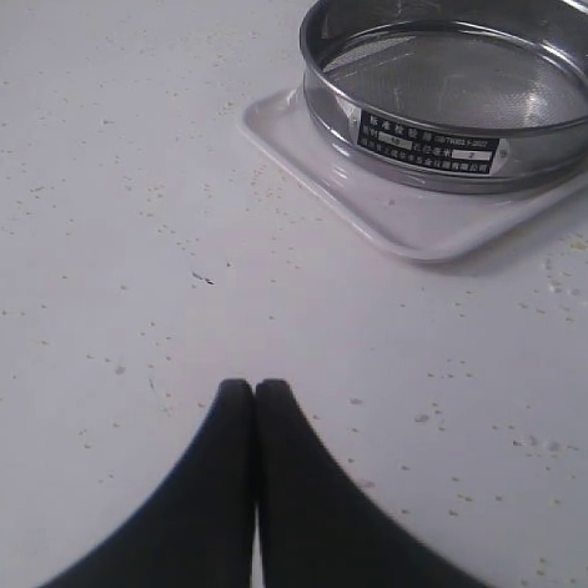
The small dark label on the left side of the tool? Write 1 for yes and 0 for no. 0
Along the gripper frame's vertical axis, how far is the small dark label from where the gripper points? Roughly 1.3 cm up.
Is the sieve positioned less than 56 cm from the arm's fingertips? Write 1 for yes and 0 for no. 1
